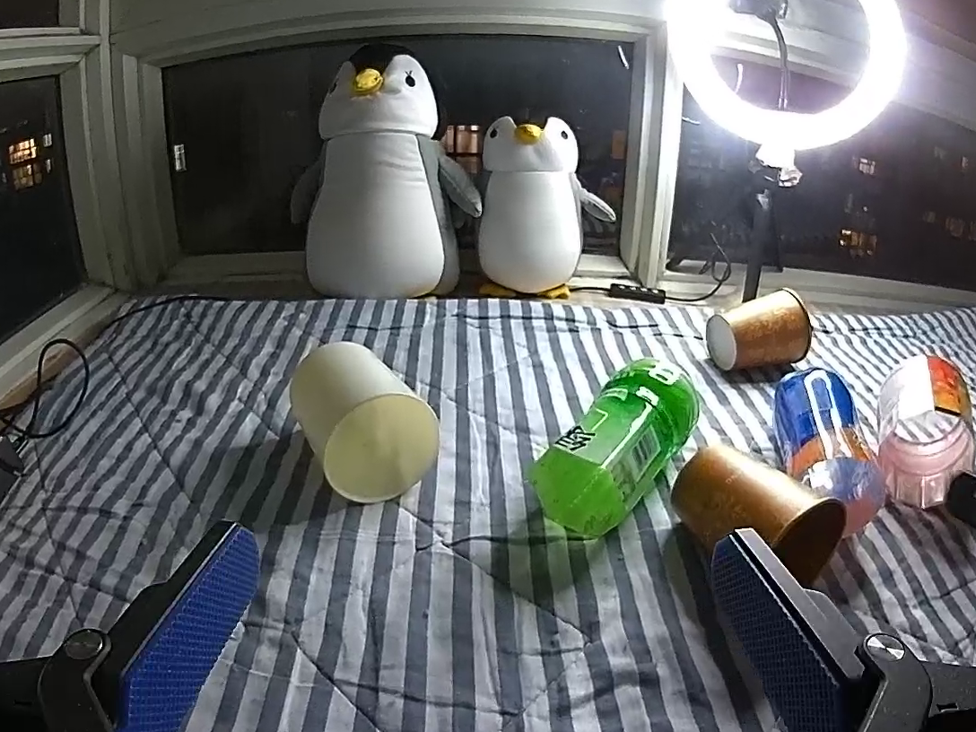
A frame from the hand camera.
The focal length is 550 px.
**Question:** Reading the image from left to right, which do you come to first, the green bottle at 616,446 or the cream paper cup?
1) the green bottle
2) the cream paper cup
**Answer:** 2

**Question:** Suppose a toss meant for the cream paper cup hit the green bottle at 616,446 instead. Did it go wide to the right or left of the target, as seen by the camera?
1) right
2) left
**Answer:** 1

